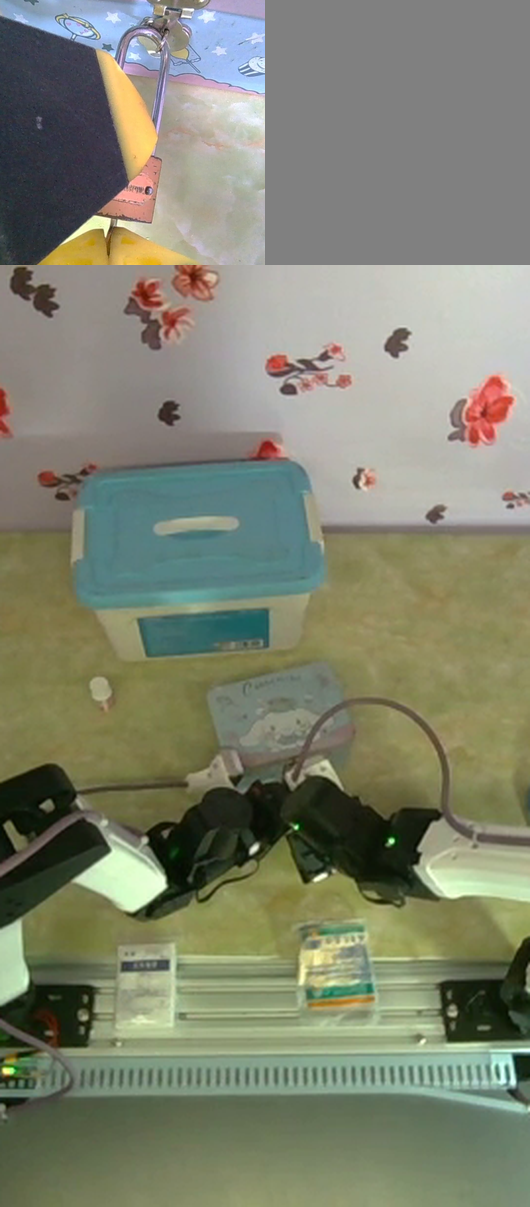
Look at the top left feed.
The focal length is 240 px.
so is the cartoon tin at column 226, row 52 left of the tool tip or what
no
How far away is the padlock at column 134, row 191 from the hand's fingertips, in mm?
Roughly 23 millimetres.
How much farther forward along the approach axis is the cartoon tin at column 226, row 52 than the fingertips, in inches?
Approximately 2.0 inches.
